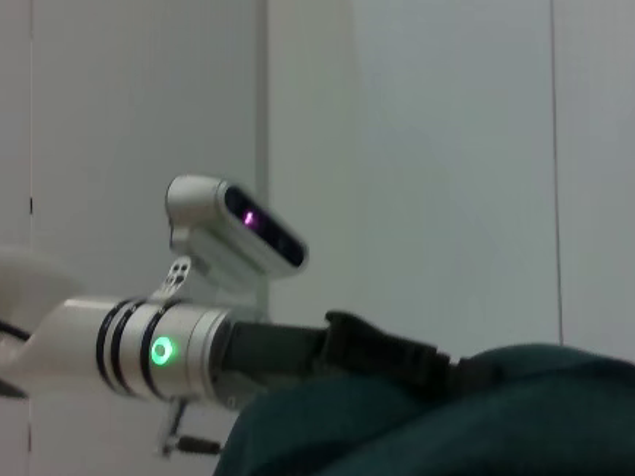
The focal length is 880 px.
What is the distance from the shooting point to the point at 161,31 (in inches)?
58.64

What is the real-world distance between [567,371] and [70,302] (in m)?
0.299

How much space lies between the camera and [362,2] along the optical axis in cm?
112.4

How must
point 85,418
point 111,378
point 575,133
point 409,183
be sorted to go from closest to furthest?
point 111,378 → point 575,133 → point 409,183 → point 85,418

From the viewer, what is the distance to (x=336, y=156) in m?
1.266

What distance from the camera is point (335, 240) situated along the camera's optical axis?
1.268m

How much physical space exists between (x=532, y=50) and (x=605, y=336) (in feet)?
0.924

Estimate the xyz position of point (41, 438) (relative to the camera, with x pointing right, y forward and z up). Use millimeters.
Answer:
(-426, 1407, -312)

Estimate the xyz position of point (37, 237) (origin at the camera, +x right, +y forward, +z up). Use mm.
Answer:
(-436, 1422, 1)

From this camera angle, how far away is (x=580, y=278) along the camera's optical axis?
776mm

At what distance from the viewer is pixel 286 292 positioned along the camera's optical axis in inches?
56.55

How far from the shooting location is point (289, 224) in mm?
1422

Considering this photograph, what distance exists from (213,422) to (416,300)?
0.587m

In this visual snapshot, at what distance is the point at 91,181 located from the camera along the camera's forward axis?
1.447 m

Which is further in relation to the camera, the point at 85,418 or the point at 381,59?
the point at 85,418

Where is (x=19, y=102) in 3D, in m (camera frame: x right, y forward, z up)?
(-0.460, 1.424, 0.209)

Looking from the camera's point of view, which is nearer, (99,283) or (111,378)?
(111,378)

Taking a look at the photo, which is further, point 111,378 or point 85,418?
point 85,418

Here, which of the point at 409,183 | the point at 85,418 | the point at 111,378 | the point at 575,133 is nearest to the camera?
the point at 111,378

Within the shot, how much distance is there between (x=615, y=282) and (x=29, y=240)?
0.975 m

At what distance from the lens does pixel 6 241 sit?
55.46 inches

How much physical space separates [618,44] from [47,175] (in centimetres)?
97.0

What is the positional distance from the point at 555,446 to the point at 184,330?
0.736 ft
